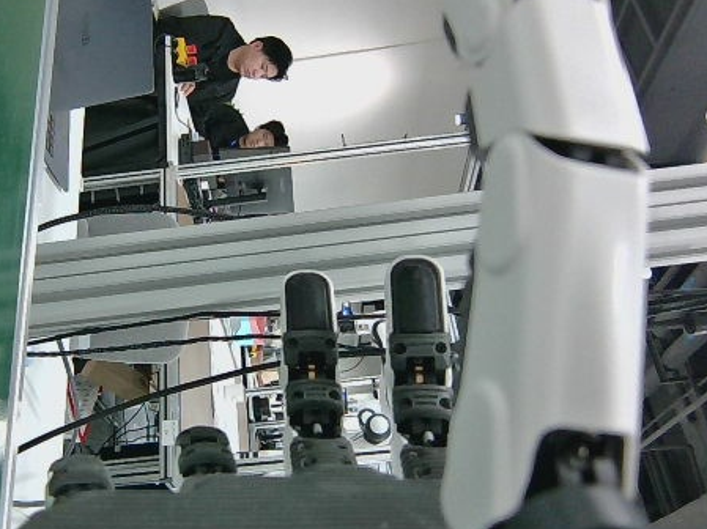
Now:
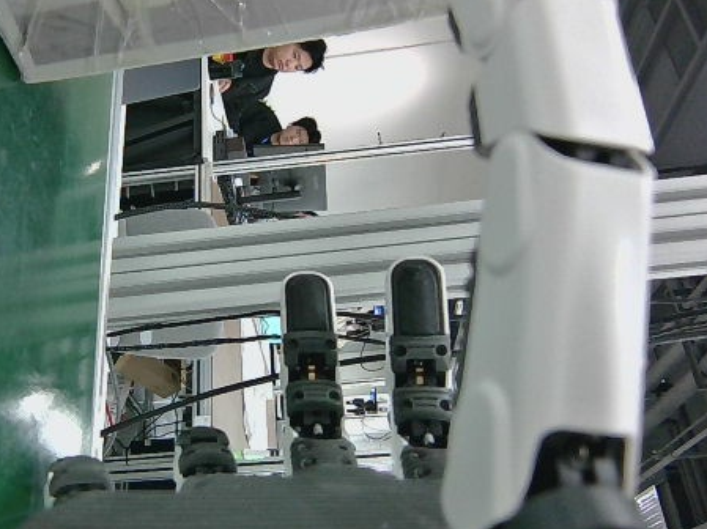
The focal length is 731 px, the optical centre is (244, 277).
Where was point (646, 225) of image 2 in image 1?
moved
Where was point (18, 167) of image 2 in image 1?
out of view
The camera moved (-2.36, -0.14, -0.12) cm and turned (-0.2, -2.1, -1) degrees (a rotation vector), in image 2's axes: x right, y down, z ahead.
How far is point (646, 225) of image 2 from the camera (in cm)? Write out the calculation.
Match in image 1: it moved, so can't triangulate
Depth by eye ≈ 8.0 cm
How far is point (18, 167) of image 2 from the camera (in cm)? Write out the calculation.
Match in image 1: out of view, so can't triangulate
Depth by eye ≈ 25.8 cm
